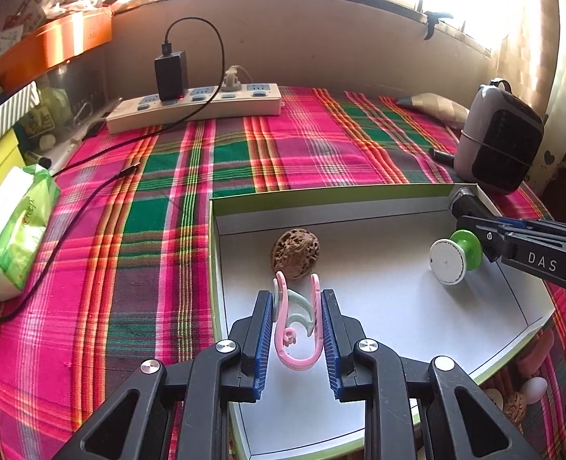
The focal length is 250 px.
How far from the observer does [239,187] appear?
21.0cm

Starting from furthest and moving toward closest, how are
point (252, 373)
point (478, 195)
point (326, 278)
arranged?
point (478, 195) → point (326, 278) → point (252, 373)

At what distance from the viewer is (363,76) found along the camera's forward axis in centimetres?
45.6

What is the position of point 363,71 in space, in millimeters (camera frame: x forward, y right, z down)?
(446, 169, -346)

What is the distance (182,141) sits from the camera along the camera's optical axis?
26.4 cm

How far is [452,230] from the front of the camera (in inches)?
7.62

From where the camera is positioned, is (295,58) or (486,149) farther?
(295,58)

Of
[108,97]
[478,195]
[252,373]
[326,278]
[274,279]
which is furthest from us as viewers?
[108,97]

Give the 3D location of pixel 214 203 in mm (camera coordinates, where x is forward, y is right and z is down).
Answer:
(153, -43, -17)

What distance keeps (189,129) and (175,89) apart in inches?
2.82

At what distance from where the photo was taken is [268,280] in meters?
0.154

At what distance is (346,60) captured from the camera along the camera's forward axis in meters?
0.429

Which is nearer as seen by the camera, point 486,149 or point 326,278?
point 326,278

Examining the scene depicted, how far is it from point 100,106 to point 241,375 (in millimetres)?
548

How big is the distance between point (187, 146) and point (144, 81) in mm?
309

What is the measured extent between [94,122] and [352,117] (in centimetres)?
43.2

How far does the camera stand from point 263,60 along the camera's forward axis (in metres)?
0.418

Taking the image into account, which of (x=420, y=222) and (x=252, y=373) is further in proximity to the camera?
(x=420, y=222)

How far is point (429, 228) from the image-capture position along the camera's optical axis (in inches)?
7.59

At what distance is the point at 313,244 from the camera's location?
0.469ft

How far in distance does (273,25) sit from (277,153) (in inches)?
13.34

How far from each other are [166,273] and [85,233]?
0.320 ft

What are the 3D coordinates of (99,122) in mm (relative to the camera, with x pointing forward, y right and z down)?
(312, -312, -181)
